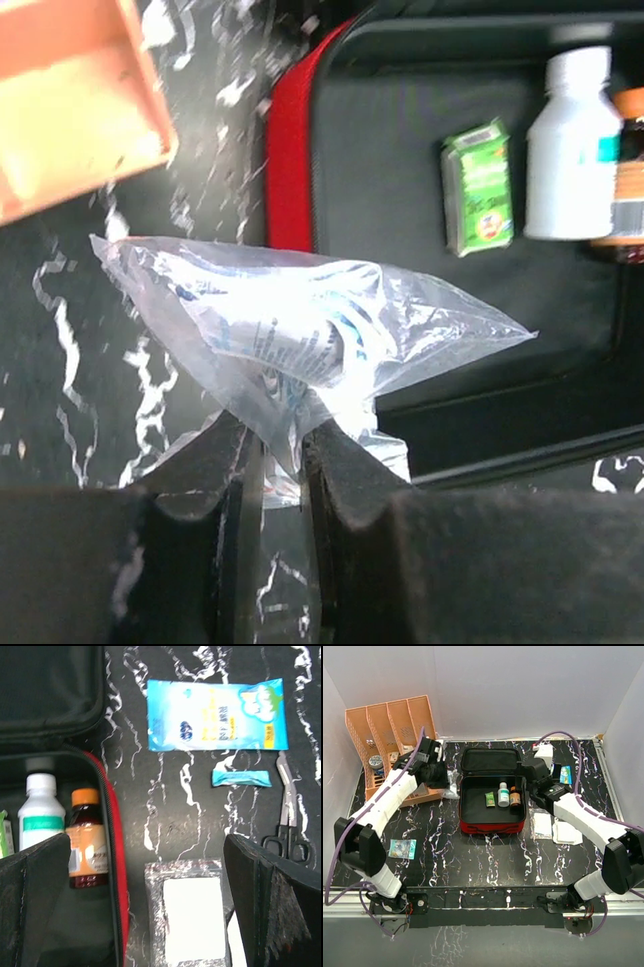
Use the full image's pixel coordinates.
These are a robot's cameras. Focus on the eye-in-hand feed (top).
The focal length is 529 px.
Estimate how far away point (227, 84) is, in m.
0.278
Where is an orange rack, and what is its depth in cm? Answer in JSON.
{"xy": [17, 109], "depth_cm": 25.6}
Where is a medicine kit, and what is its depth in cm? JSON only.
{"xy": [287, 161], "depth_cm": 24.3}
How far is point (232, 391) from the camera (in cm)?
14.4
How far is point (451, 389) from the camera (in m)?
0.351
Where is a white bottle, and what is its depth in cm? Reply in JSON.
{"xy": [573, 149], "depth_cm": 28.2}
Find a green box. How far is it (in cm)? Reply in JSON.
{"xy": [479, 184], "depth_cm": 29.2}
